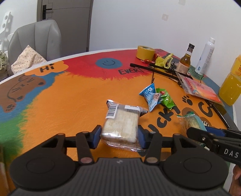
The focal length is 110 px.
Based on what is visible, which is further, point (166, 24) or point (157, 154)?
point (166, 24)

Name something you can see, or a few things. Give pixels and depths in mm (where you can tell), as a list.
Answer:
- green snack packet (166, 99): 245 mm
- grey chair (35, 40): 612 mm
- clear-wrapped pale wafer pack (121, 123)
- amber bottle (186, 60): 378 mm
- orange juice bottle (231, 84)
- colourful table (67, 102): 224 mm

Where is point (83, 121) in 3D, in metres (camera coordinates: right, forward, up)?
(-0.065, 0.197, -0.038)

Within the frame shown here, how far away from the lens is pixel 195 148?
0.06m

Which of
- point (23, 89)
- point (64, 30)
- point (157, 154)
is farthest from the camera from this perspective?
point (64, 30)

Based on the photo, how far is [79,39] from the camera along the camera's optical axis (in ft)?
5.30

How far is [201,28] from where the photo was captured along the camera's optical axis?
461 millimetres

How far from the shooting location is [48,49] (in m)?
0.69

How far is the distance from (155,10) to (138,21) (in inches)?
8.50

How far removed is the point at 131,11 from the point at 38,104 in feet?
3.70

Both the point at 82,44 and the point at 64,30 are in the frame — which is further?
the point at 82,44

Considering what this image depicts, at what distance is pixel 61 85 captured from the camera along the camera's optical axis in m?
0.26

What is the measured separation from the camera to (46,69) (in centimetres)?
31.1

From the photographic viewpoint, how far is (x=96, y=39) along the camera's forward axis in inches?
59.31

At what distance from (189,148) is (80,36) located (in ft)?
6.61

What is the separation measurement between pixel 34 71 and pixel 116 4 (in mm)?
1220

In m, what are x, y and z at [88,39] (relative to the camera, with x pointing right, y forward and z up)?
(-0.528, 1.699, 1.064)

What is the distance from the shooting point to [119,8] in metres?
0.93
